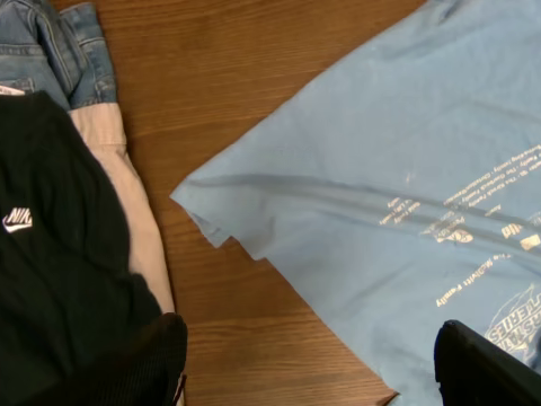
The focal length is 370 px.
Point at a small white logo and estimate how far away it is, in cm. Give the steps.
Location: (15, 221)
Opposite edges: (2, 223), (30, 215)
Span in the image = √((30 - 2)² + (223 - 215)²) = 29 px
True span ≈ 2.8 cm
Depth = focal length · true span / span in the image = 370 · 2.8 / 29 = 35.7 cm
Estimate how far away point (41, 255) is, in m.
0.341
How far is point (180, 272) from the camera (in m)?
0.393
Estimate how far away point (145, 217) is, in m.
0.372
